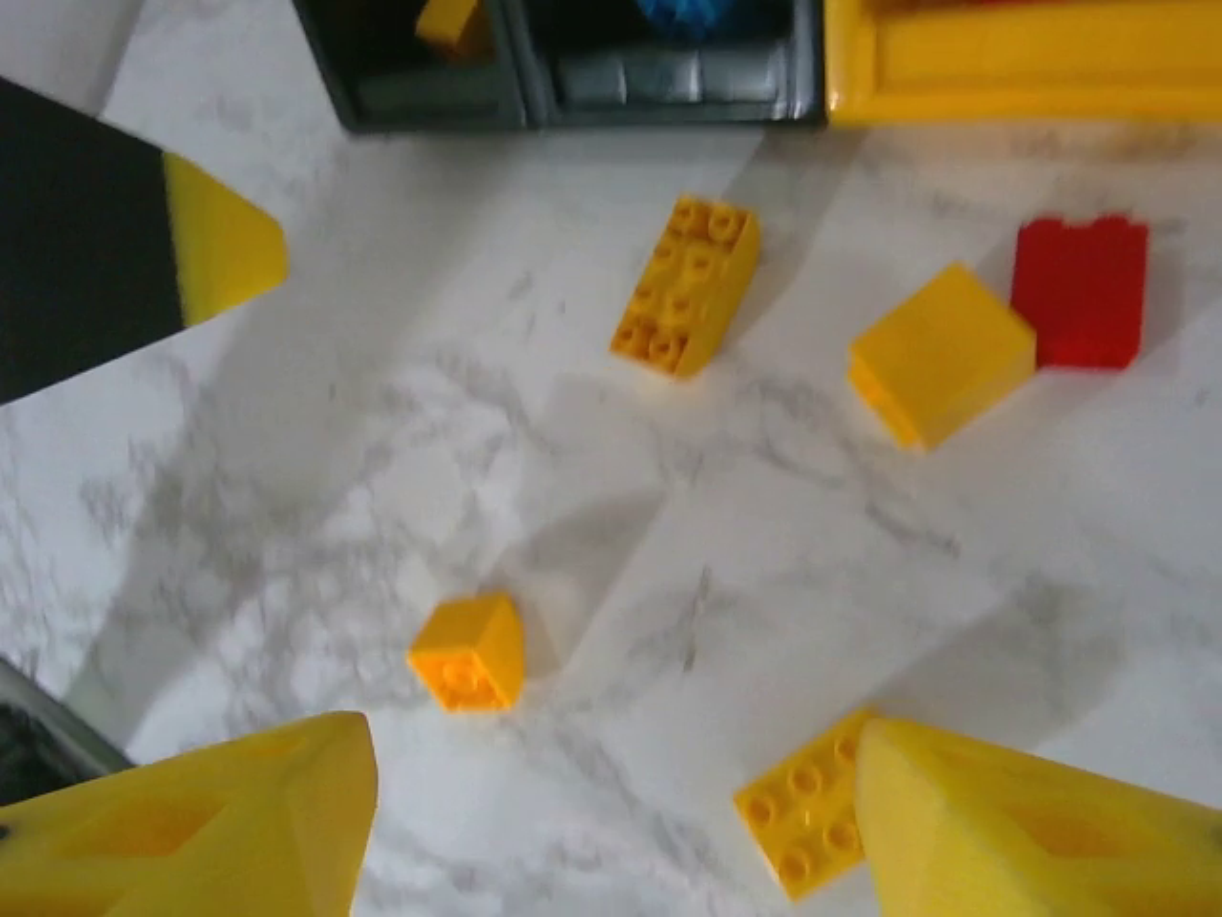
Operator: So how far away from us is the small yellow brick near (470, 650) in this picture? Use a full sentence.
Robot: The estimated depth of the small yellow brick near (470, 650) from the camera is 25.9 cm.
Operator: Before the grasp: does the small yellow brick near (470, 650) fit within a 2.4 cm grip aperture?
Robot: no
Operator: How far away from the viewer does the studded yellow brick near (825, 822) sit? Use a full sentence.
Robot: By my estimate, the studded yellow brick near (825, 822) is 20.3 cm from the camera.
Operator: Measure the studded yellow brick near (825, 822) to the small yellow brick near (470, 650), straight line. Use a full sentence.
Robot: The segment joining the studded yellow brick near (825, 822) and the small yellow brick near (470, 650) has a length of 12.5 cm.
